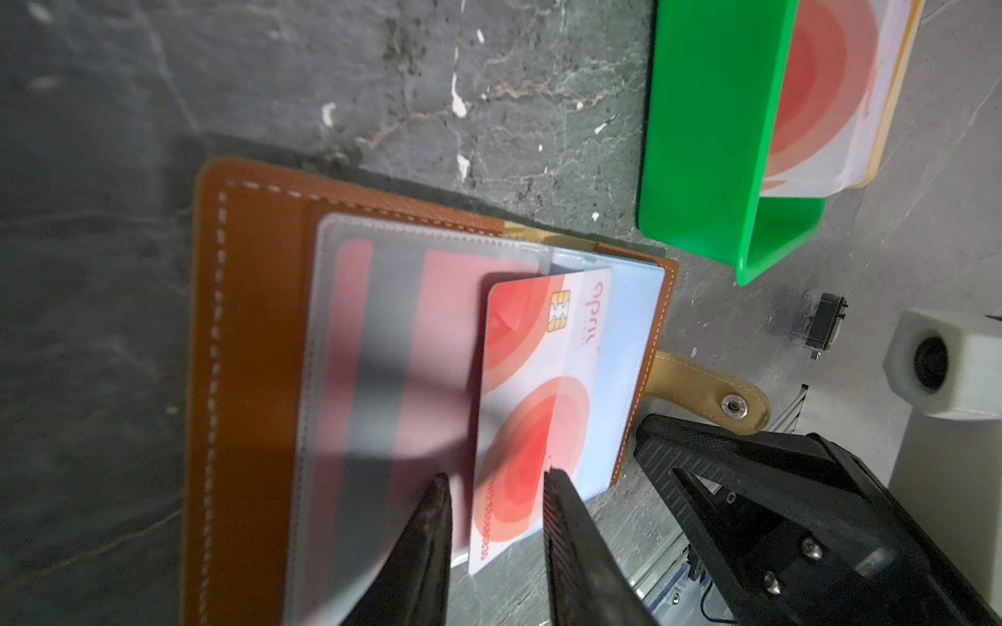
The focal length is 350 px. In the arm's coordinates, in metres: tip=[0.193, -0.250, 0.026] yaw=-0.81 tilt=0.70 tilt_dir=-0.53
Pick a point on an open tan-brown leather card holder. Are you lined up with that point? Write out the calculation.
Open tan-brown leather card holder: pixel (249, 380)
Going straight down, the gripper lands at: (480, 481)
Gap right in the image ≈ -0.047 m
Gap up in the image ≈ 0.043 m
Image right, in the arm's axes = (cos(yaw), sin(yaw)) = (cos(-0.81), sin(-0.81)) = (0.689, -0.724)
Image up, in the arm's axes = (-sin(yaw), cos(yaw)) = (0.724, 0.689)
Move = gap right × image right + gap up × image up = -0.047 × (0.689, -0.724) + 0.043 × (0.724, 0.689) = (-0.001, 0.064) m
Target = tip + move = (0.193, -0.250) + (-0.001, 0.064) = (0.192, -0.186) m
Distance to move = √((-0.001)² + 0.064²) = 0.064 m
Lined up (within 0.02 m)? 0.064 ≥ 0.02, so no
